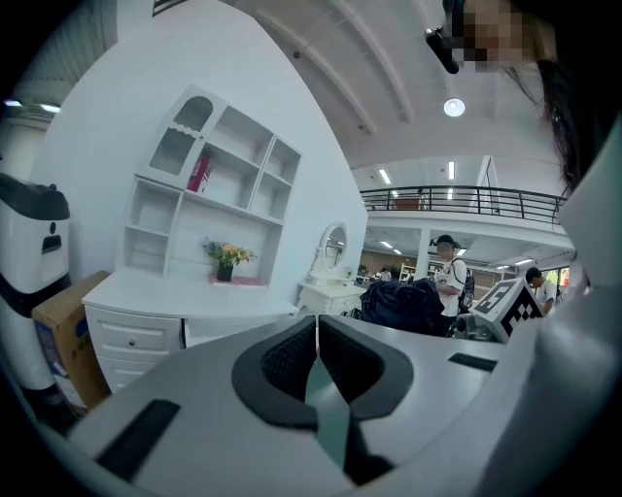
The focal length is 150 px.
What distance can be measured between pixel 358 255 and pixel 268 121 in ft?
7.834

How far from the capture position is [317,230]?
5.766 ft

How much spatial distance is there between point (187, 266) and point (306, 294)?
45.26 inches

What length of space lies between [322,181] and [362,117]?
4290 mm

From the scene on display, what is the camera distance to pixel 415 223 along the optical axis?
3.641 meters

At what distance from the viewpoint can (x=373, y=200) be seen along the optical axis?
4.594 meters

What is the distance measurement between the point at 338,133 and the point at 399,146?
7.117 ft

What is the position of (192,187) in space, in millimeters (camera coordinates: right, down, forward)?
(-721, -356, 696)

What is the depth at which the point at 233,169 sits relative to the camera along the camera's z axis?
949 mm

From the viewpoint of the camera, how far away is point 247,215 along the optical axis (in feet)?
3.314

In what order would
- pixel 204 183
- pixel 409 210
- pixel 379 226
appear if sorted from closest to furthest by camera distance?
pixel 204 183
pixel 409 210
pixel 379 226

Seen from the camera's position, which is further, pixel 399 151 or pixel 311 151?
pixel 399 151

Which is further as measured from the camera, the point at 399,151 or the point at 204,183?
the point at 399,151

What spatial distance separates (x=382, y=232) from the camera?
4487 mm

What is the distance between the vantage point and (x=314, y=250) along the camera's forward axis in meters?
1.768

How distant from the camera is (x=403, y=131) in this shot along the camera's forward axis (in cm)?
371.7

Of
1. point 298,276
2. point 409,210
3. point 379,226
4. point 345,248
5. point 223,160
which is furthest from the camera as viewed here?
point 379,226

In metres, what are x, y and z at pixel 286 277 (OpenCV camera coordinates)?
(-0.287, 0.317, 1.510)

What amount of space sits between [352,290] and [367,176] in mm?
4855

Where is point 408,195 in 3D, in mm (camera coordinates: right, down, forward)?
(3089, -1682, 4137)

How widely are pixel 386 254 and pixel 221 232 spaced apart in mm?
5051

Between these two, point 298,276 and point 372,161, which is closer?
point 298,276

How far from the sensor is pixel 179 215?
76.5 cm
